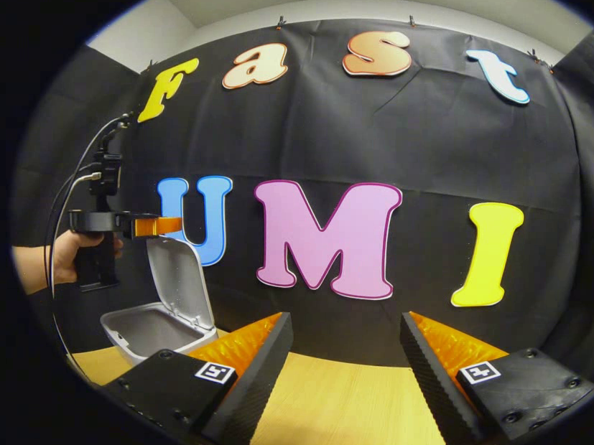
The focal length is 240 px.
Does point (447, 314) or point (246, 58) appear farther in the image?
point (246, 58)

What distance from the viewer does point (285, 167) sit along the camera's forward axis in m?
0.517

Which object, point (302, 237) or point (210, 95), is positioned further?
point (210, 95)

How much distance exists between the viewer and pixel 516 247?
0.351 m

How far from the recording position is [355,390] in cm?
45.5

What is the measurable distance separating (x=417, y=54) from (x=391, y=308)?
0.779 metres

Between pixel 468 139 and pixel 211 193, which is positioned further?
pixel 211 193

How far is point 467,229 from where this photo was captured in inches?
15.31

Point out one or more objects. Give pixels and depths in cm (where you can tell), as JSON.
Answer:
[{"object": "raised lid", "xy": [180, 283], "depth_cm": 37.7}, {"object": "small grey plastic desktop bin", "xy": [149, 330]}, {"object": "pale wooden table", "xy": [339, 415]}]

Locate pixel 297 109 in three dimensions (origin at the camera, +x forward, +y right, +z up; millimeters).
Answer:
(510, -12, 317)

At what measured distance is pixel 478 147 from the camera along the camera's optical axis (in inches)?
14.50

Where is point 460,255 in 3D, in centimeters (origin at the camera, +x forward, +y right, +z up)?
(40.0, 34.9, -8.5)

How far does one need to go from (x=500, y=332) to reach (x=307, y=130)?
2.700ft

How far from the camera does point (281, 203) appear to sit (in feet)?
1.701

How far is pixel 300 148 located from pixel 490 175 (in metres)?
0.442

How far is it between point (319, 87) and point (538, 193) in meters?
0.641

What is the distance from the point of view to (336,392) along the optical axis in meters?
0.452

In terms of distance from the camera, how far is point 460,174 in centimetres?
38.6
